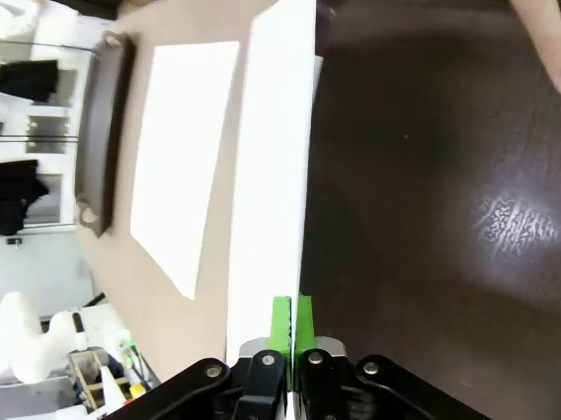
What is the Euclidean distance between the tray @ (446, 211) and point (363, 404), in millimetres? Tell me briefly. Roughly 132 mm.
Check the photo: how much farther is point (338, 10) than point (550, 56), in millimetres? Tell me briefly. Just about 100 mm.
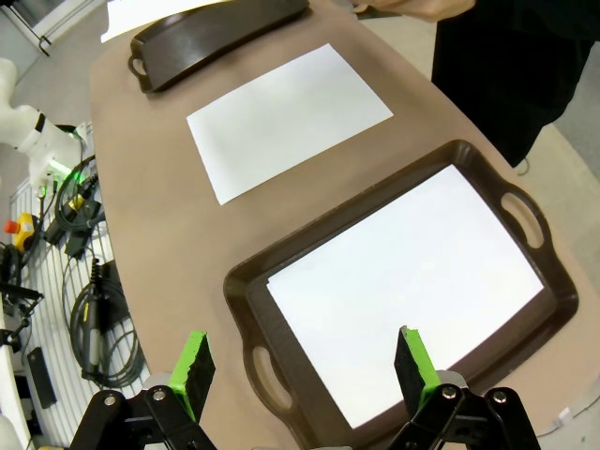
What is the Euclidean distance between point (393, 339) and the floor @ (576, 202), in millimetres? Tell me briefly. Roughly 1374 mm.
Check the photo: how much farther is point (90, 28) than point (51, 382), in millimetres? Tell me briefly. Just about 2141 mm.
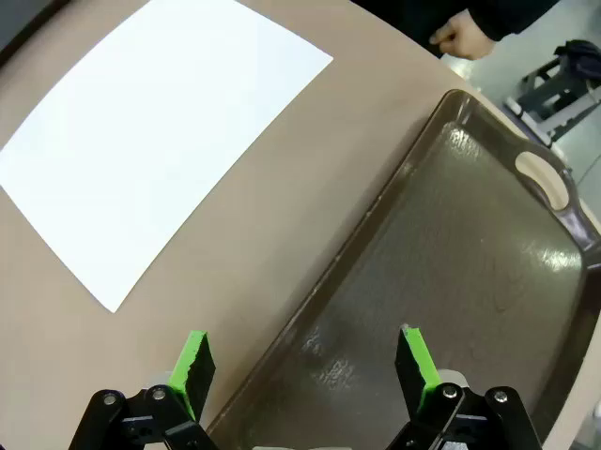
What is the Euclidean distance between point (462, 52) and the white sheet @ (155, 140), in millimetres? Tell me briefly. Roughly 468 mm.
